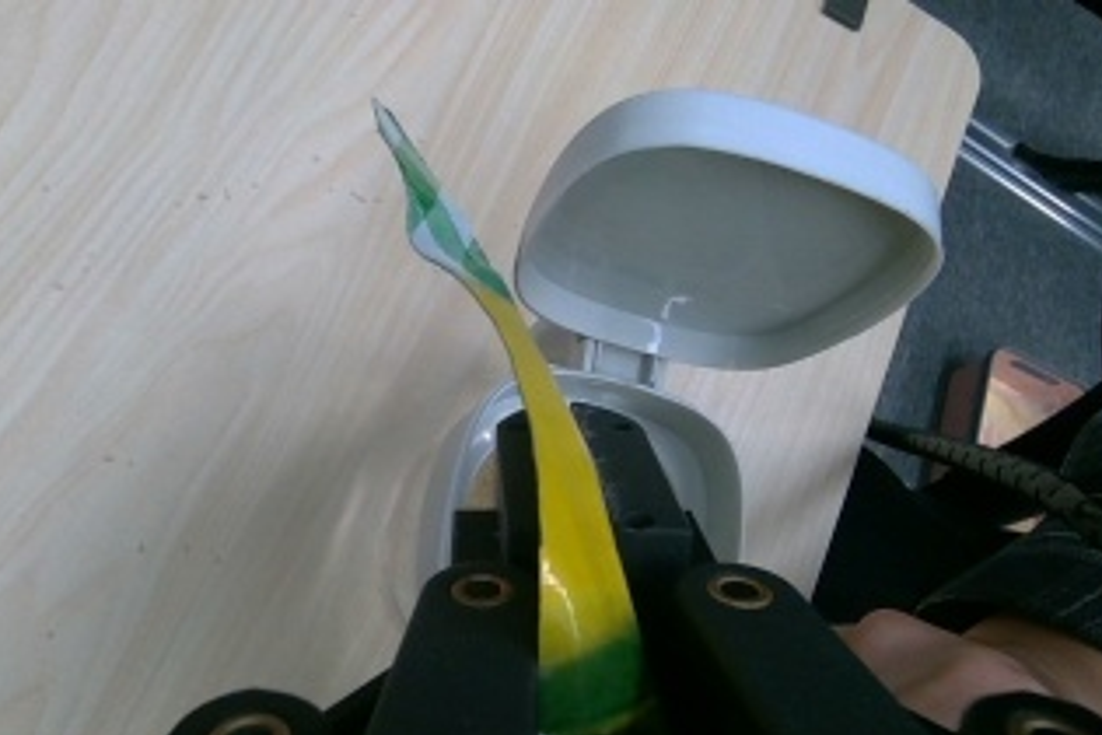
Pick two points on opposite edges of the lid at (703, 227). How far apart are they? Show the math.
True size ~ 7.3 cm
Edges: (542, 187), (925, 283)
Apparent size = sqrt((925 - 542)**2 + (283 - 187)**2) = 395 px
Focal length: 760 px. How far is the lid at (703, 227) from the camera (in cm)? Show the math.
Distance = focal length * true size / apparent size = 760 * 7.3 / 395 = 14.0 cm
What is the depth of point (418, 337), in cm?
28.9
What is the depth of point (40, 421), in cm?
25.2
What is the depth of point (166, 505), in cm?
25.6
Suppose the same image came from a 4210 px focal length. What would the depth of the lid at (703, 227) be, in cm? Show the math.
Distance = focal length * true size / apparent size = 4210 * 7.3 / 395 = 77.8 cm
